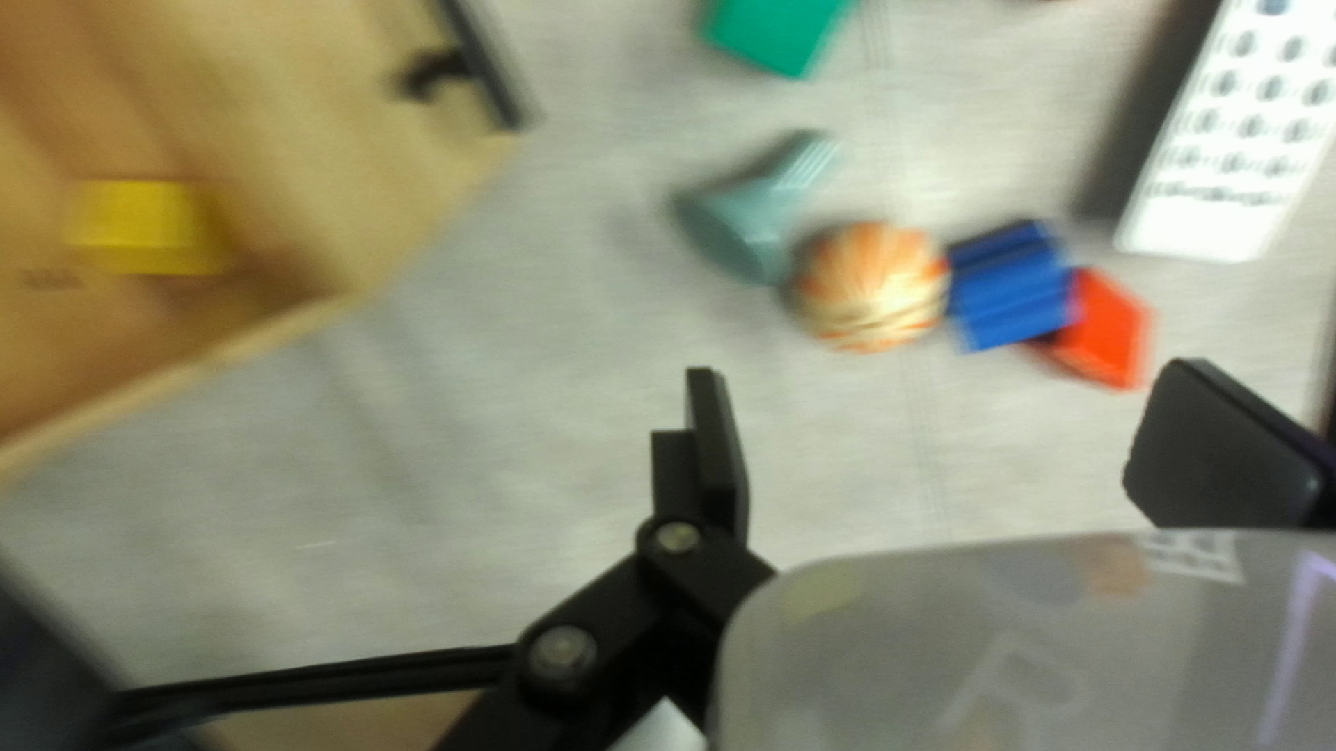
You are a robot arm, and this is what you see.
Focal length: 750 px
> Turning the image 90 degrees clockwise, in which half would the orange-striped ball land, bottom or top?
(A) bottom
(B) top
(A) bottom
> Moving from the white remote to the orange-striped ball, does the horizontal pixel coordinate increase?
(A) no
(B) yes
(A) no
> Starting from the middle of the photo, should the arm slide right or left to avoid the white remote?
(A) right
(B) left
(B) left
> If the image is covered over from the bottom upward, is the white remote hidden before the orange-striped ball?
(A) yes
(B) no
(B) no
